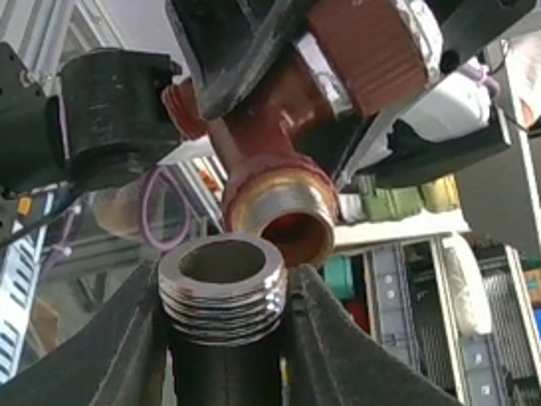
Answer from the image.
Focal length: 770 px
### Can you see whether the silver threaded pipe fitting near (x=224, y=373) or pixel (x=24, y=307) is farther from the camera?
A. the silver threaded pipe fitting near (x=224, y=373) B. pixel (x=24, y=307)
B. pixel (x=24, y=307)

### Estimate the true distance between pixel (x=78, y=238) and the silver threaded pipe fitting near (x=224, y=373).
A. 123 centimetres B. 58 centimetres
B. 58 centimetres

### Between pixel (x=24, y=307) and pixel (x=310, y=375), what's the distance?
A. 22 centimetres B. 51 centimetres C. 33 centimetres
B. 51 centimetres

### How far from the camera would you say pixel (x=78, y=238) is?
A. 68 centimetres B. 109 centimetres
A. 68 centimetres

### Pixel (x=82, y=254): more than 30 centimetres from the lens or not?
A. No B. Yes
B. Yes

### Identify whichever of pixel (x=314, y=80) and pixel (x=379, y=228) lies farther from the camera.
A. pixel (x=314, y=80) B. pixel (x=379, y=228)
B. pixel (x=379, y=228)

